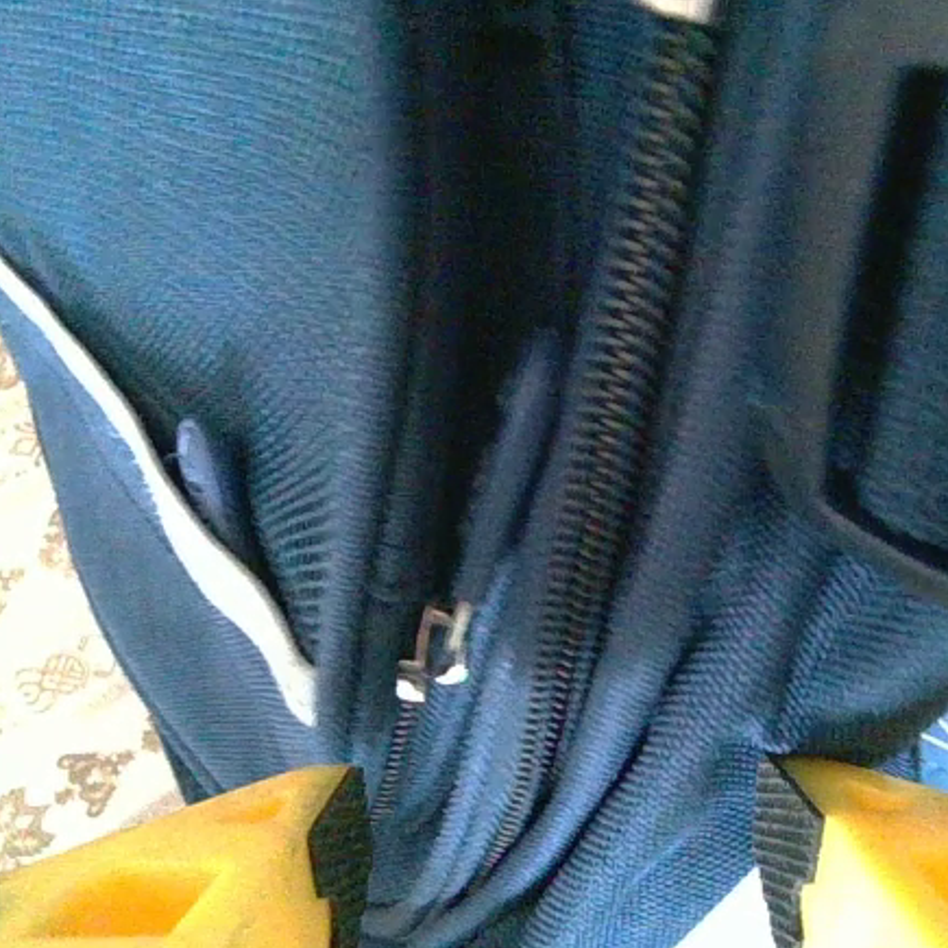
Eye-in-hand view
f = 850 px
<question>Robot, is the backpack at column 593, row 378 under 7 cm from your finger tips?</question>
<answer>yes</answer>
